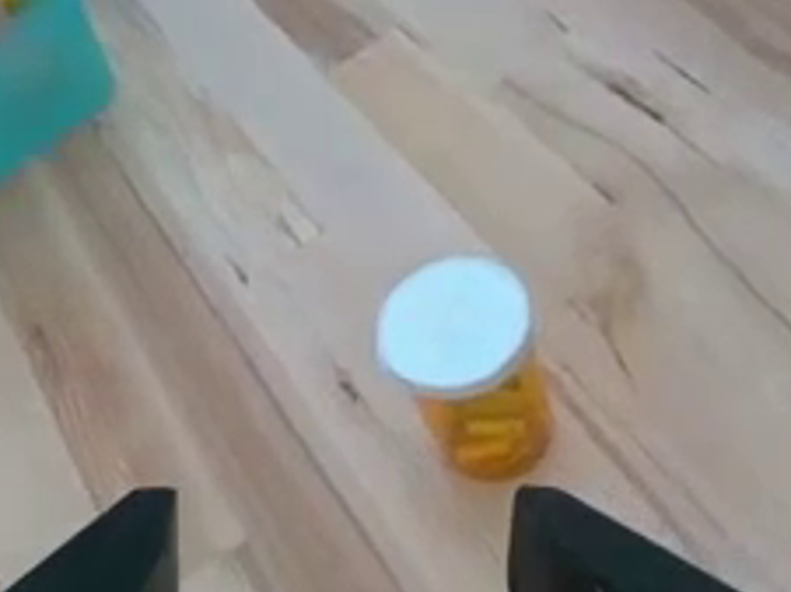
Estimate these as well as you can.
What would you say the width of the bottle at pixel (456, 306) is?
Roughly 3.7 centimeters.

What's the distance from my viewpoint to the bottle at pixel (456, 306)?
Roughly 33.6 centimeters.

